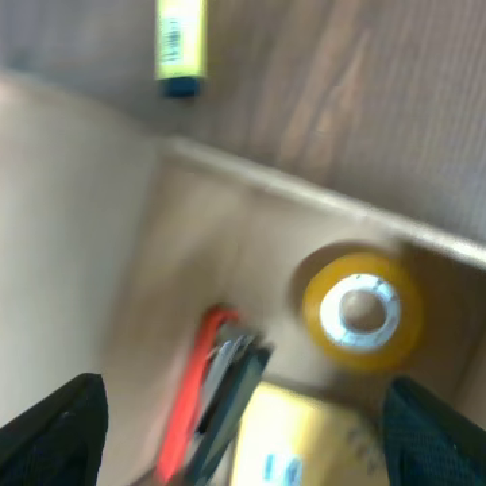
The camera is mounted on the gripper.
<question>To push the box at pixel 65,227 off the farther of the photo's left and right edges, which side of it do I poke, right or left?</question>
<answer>left</answer>
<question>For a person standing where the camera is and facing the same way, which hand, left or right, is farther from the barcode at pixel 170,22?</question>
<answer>right</answer>
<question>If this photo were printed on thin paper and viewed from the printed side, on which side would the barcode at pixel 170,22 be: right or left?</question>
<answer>left</answer>
